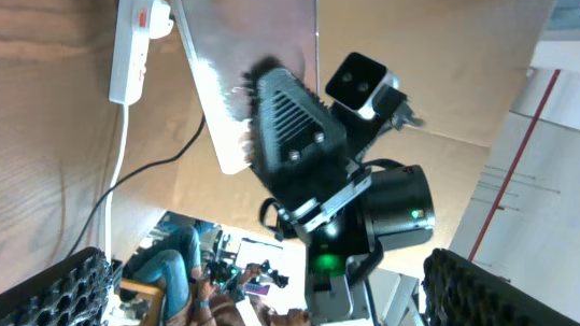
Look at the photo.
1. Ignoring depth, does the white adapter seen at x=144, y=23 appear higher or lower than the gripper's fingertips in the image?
Higher
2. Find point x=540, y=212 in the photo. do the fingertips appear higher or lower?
Lower
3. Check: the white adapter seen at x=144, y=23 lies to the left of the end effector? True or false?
True
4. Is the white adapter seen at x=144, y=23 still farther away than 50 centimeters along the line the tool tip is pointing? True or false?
False
